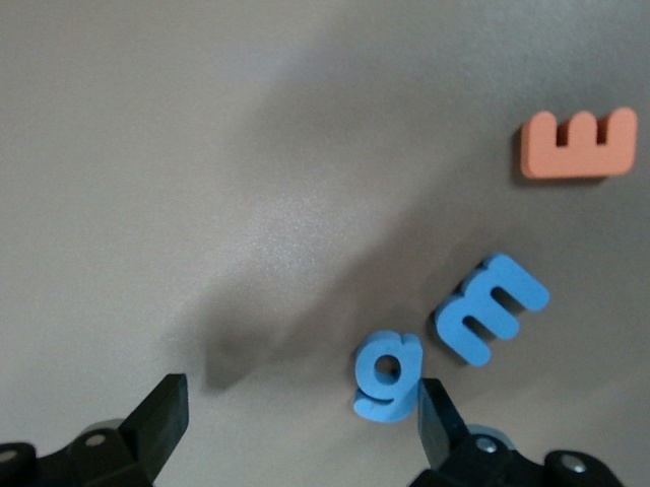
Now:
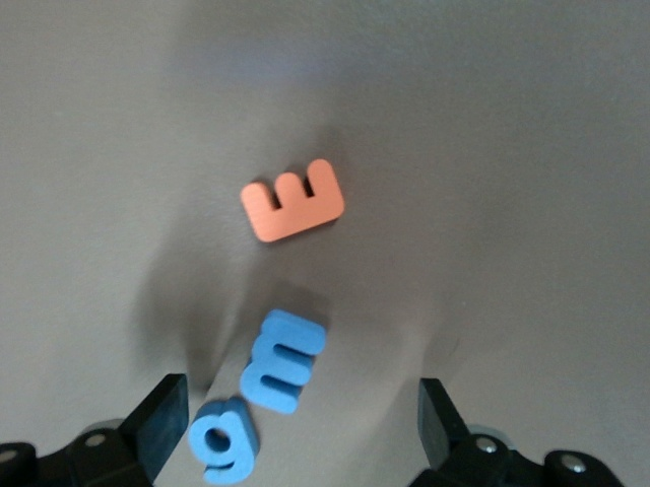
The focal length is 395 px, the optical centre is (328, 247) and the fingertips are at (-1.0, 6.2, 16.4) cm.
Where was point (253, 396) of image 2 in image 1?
[447, 334]
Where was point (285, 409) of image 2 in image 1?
[475, 359]
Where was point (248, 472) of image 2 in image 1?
[404, 414]
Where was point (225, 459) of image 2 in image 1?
[386, 392]
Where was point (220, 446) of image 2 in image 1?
[386, 377]
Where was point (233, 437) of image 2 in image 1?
[404, 372]
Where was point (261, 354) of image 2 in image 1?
[477, 292]
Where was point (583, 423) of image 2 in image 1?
out of view
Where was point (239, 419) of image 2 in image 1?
[419, 353]
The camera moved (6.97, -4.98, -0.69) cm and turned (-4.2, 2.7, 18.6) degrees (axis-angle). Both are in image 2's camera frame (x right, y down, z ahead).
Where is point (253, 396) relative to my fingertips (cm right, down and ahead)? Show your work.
Same point in image 1: (447, 334)
Lens distortion: small
Without the rotation = (447, 334) rotated by (4.2, -2.7, -18.6) degrees = (443, 265)
Parallax in x = 443 - 253 = 190 px
Pixels from centre = 443 - 328 = 115 px
Depth = (focal length × move right - pixels from centre × move ahead) / parallax = (395 × 6.97 - 115 × (-0.69)) / 190 = (2753.15 - (-79.35)) / 190 = 2832.5 / 190 = 14.9 cm
Right of the camera = (x - centre x) × depth / focal length = (253 - 328) × 14.9 / 395 = -2.8 cm
Down from the camera = (y - centre y) × depth / focal length = (396 - 247) × 14.9 / 395 = 5.6 cm
From the fingertips = (right, down, depth) - fingertips = (-2.8, 5.6, 14.9) - (-1.0, 6.2, 16.4) = (-1.8, -0.6, -1.5) cm
Between the fingers? yes
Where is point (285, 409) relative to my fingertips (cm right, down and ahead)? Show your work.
Same point in image 1: (475, 359)
Lens distortion: small
Without the rotation = (475, 359) rotated by (4.2, -2.7, -18.6) degrees = (475, 279)
Parallax in x = 475 - 285 = 190 px
Pixels from centre = 475 - 328 = 147 px
Depth = (focal length × move right - pixels from centre × move ahead) / parallax = (395 × 6.97 - 147 × (-0.69)) / 190 = (2753.15 - (-101.43)) / 190 = 2854.58 / 190 = 15.0 cm
Right of the camera = (x - centre x) × depth / focal length = (285 - 328) × 15.0 / 395 = -1.6 cm
Down from the camera = (y - centre y) × depth / focal length = (409 - 247) × 15.0 / 395 = 6.2 cm
From the fingertips = (right, down, depth) - fingertips = (-1.6, 6.2, 15.0) - (-1.0, 6.2, 16.4) = (-0.6, 0.0, -1.4) cm
Between the fingers? yes
